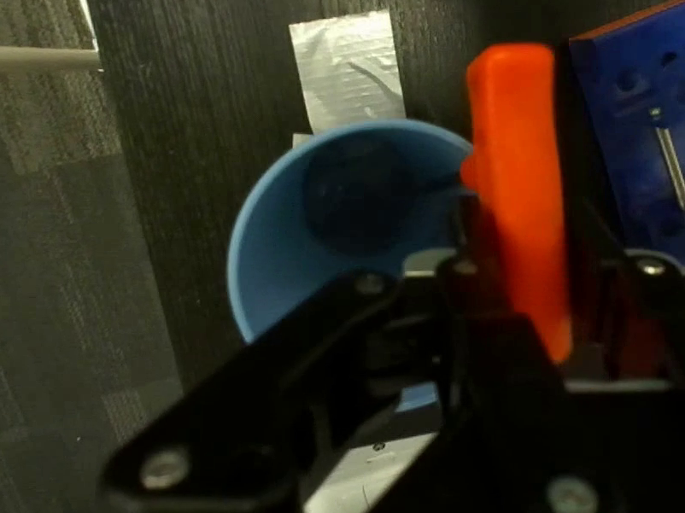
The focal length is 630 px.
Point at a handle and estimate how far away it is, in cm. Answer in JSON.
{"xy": [515, 124], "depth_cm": 14.3}
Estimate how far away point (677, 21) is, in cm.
27.5
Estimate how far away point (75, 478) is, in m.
1.21
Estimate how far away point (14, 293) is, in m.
1.15
